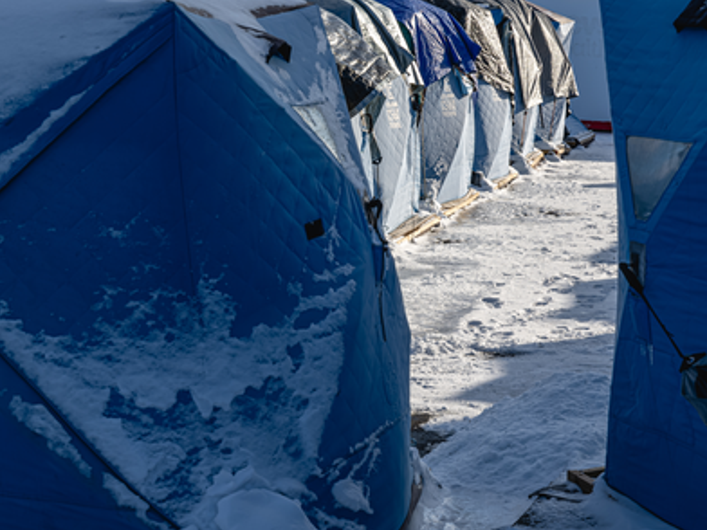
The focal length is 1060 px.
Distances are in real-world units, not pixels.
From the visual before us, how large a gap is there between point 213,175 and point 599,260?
23.3 ft

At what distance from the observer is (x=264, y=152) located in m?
3.63

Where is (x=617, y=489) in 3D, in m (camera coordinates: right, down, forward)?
(1.06, 0.91, 4.45)

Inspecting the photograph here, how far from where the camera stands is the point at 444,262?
391 inches

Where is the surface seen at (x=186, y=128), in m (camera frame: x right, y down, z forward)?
(-0.54, -0.44, 3.41)

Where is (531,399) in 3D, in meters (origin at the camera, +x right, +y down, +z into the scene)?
(0.96, 0.73, 5.90)

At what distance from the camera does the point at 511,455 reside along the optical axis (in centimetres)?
523

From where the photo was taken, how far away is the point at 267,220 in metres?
3.60

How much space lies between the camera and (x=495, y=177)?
47.0ft

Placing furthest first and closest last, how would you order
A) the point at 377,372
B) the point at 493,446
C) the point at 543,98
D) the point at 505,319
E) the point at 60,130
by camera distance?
the point at 543,98 → the point at 505,319 → the point at 493,446 → the point at 377,372 → the point at 60,130

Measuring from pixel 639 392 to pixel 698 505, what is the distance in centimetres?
49

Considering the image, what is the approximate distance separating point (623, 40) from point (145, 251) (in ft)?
7.05

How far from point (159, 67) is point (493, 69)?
1071 centimetres

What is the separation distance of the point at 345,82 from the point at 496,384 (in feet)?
10.3

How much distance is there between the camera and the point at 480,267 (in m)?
9.73

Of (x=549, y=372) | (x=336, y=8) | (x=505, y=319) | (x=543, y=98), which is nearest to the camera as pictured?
(x=549, y=372)

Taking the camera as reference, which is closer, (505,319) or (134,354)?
(134,354)

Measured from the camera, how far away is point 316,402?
3652mm

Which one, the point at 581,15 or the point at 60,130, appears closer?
the point at 60,130

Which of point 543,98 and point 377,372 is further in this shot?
point 543,98

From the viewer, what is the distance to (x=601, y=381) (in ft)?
19.8

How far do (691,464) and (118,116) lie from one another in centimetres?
241

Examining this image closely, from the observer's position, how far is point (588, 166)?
16.9 metres
